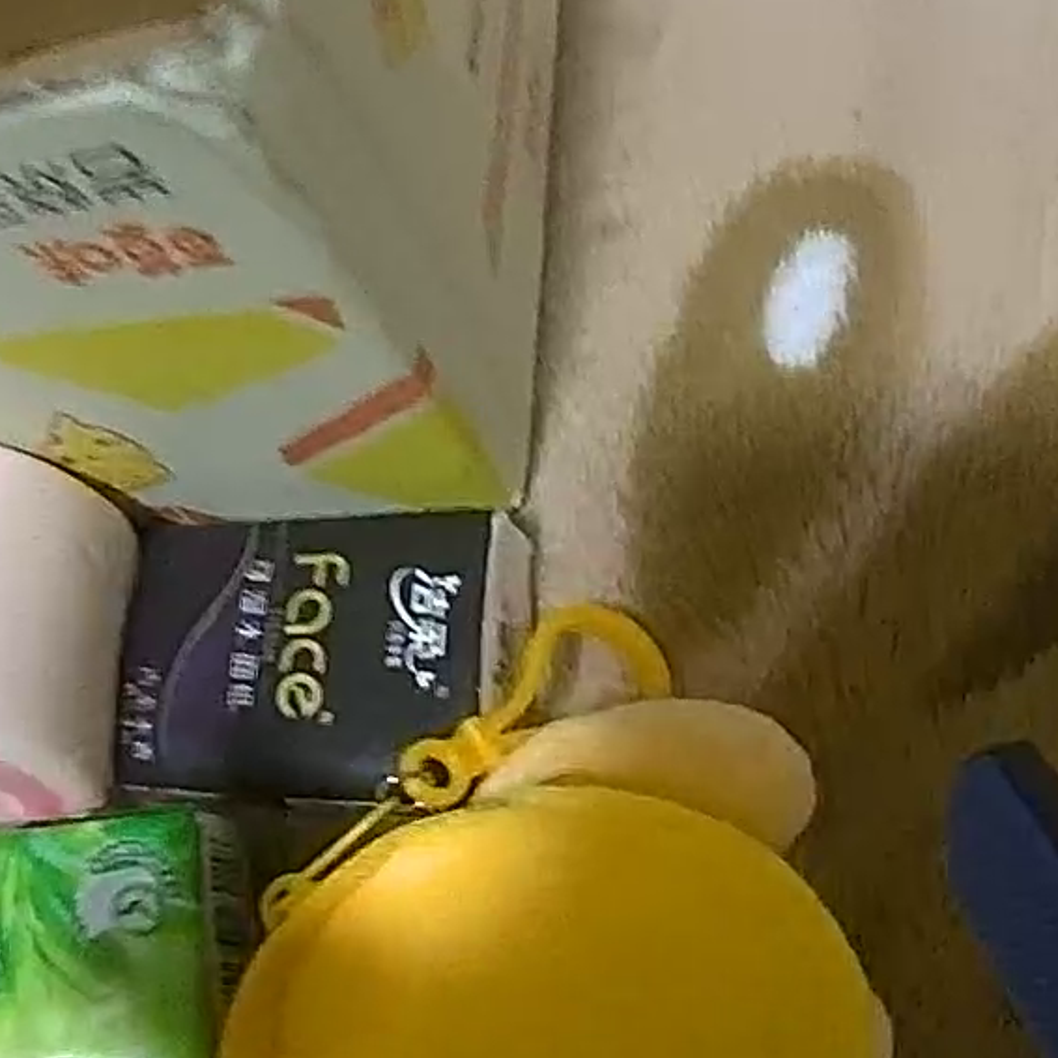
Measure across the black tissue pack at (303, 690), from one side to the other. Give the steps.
Real size: about 4.3 cm
Edges: (303, 520), (303, 799)
Size in the image = 799 - 520 = 279 px
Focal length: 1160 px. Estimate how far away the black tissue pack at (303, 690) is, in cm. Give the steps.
Distance from the camera = focal length * real size / size in the image = 1160 * 4.3 / 279 = 17.9 cm
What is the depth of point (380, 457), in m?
0.171
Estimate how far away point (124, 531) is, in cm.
18.7
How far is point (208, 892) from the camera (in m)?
0.154
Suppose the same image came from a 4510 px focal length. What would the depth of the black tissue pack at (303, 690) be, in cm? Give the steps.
Distance from the camera = focal length * real size / size in the image = 4510 * 4.3 / 279 = 69.5 cm
